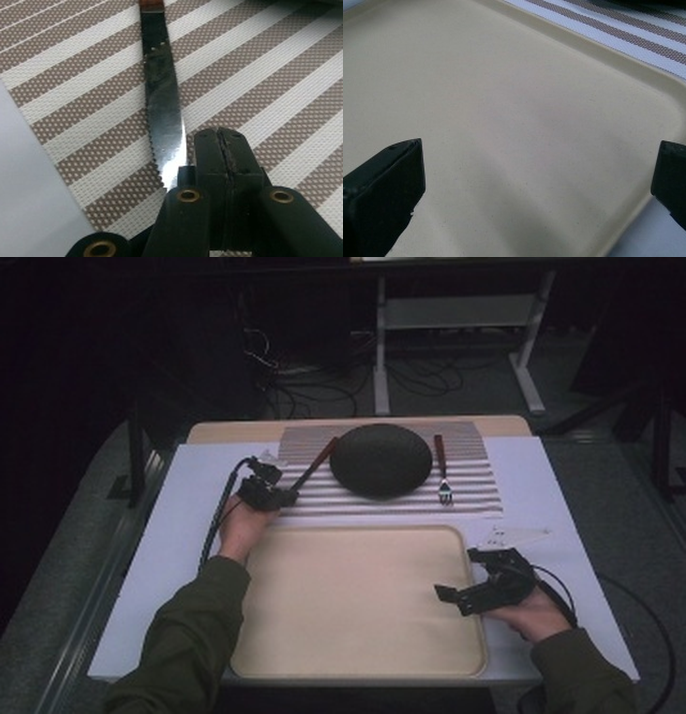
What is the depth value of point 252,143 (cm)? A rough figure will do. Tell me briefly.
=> Measured from the camera, point 252,143 is 12 centimeters away.
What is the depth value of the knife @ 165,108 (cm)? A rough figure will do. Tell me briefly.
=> Measured from the camera, the knife @ 165,108 is 12 centimeters away.
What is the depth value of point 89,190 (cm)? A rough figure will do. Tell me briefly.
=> Measured from the camera, point 89,190 is 11 centimeters away.
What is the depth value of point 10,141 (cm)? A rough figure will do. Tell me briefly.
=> Measured from the camera, point 10,141 is 12 centimeters away.
